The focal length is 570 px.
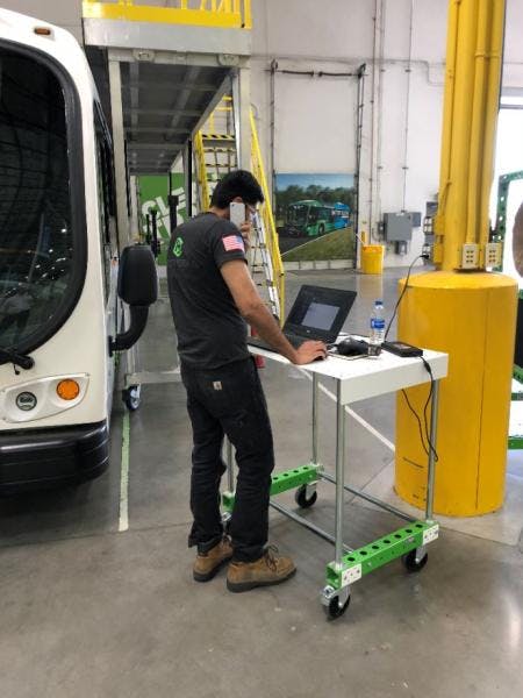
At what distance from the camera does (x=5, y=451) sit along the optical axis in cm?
272

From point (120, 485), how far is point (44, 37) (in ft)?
8.71

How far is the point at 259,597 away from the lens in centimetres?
268

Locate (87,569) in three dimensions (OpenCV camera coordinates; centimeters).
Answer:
(-89, 112, 291)

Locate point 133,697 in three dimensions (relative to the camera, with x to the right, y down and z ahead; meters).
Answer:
(-0.47, 1.29, 2.11)

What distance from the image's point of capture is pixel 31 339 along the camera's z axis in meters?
2.76

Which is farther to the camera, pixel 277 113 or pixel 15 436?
pixel 277 113

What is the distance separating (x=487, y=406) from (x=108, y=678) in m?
2.33

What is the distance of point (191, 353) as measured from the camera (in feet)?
8.36

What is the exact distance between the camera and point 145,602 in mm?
2652

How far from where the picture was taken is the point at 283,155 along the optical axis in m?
16.8

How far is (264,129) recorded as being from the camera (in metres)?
16.6

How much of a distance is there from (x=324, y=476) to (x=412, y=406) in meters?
0.70

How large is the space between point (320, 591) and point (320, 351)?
1144mm

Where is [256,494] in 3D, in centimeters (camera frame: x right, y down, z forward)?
(-2, 67, 263)

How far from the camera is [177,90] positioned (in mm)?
5008

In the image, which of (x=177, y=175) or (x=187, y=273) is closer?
(x=187, y=273)

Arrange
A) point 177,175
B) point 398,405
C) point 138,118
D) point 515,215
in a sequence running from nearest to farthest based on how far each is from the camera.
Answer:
1. point 398,405
2. point 515,215
3. point 138,118
4. point 177,175

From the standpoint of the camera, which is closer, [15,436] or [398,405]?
[15,436]

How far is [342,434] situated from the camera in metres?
2.47

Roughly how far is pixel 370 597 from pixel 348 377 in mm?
1107

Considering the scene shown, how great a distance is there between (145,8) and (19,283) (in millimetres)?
2176

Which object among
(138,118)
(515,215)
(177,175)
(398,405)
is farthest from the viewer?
(177,175)
